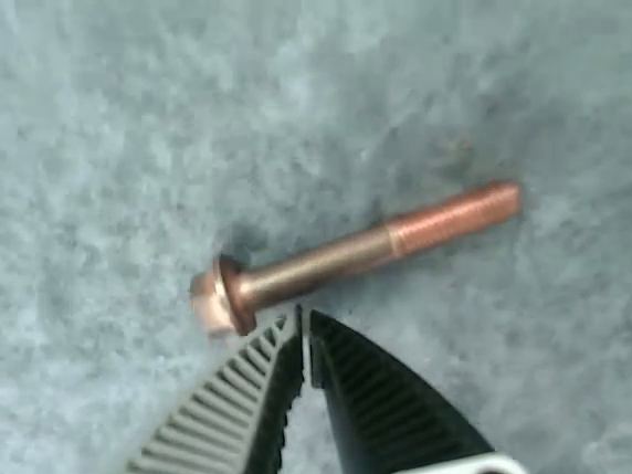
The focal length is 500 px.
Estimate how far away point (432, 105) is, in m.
0.112
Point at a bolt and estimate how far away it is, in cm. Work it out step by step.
Location: (355, 256)
Opposite edges: (196, 311), (464, 193)
Size in the image = √((464 − 196)² + (311 − 193)²) = 293 px
Actual size ≈ 7.1 cm
Distance from the camera = focal length × actual size / size in the image = 500 × 7.1 / 293 = 12.1 cm
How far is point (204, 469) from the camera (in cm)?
8.0
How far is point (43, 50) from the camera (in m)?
0.110
